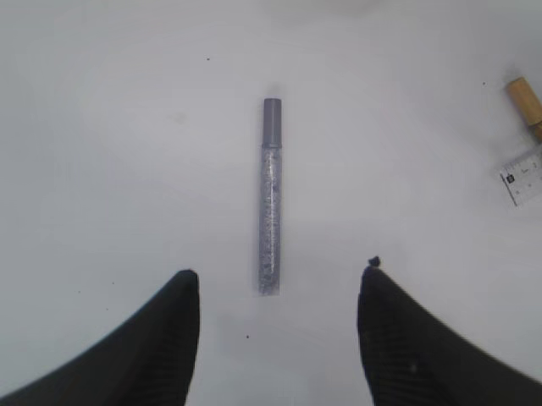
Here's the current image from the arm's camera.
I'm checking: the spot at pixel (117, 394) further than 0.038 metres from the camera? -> Yes
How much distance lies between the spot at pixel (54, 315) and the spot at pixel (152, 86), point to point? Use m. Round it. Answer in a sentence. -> As the crow flies, the spot at pixel (54, 315) to the spot at pixel (152, 86) is 0.16 metres.
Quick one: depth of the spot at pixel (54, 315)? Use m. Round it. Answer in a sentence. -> From the lens, the spot at pixel (54, 315) is about 0.27 metres away.
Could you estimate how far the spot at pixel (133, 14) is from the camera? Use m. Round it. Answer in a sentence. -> The distance from the camera to the spot at pixel (133, 14) is 0.27 metres.
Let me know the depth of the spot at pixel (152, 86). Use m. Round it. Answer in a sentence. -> In this image, the depth of the spot at pixel (152, 86) is roughly 0.27 metres.
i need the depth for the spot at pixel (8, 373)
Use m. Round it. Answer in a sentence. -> Seen from the camera, the spot at pixel (8, 373) lies at a depth of 0.27 metres.
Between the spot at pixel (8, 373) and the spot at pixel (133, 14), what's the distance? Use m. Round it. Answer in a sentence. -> The Euclidean distance from the spot at pixel (8, 373) to the spot at pixel (133, 14) measures 0.24 metres.
